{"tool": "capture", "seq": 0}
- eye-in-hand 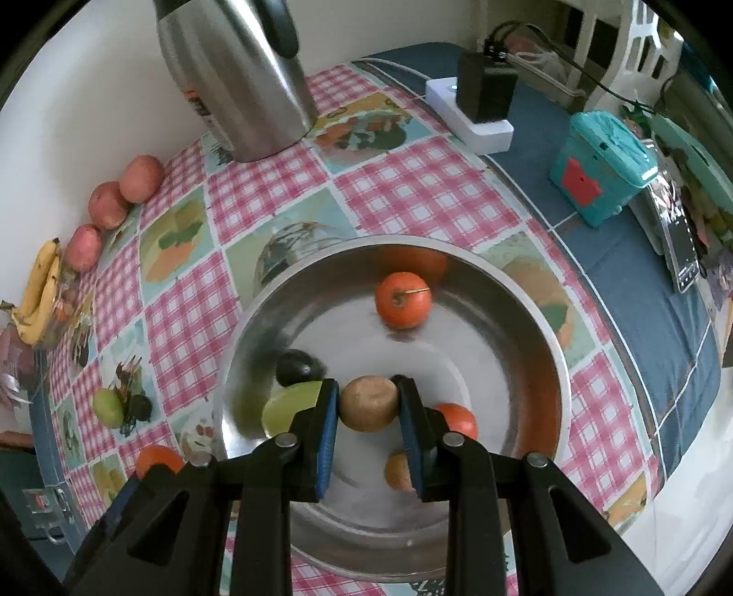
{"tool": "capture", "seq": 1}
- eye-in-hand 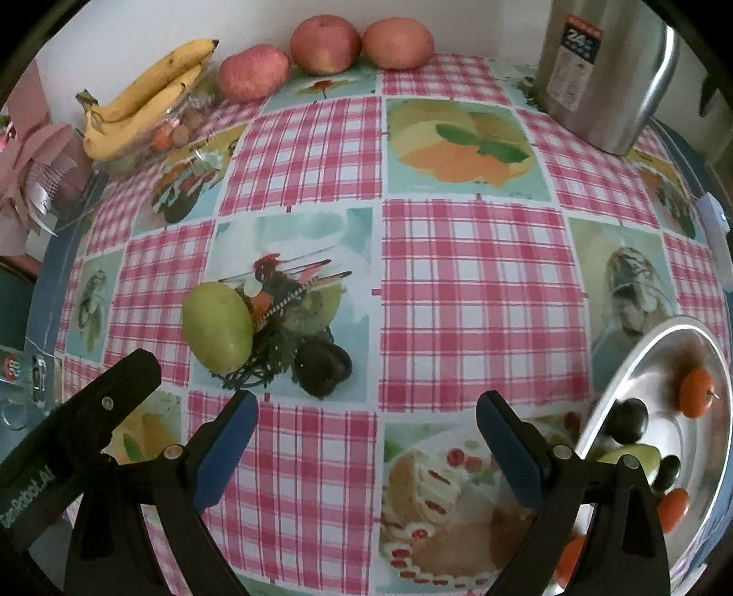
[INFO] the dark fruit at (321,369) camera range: 12.4 centimeters
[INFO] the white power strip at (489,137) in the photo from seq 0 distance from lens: 20.2 centimeters
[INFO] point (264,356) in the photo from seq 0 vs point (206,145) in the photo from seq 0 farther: Point (206,145) in the photo from seq 0
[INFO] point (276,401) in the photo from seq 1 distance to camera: 14.1 centimeters
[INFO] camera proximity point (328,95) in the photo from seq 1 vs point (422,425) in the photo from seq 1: Point (422,425) in the photo from seq 1
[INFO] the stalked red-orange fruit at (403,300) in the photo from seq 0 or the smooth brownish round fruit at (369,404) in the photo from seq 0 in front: The smooth brownish round fruit
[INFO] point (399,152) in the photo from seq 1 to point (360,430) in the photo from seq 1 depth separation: 3.6 centimeters
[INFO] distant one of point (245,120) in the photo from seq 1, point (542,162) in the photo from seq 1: Point (245,120) in the photo from seq 1
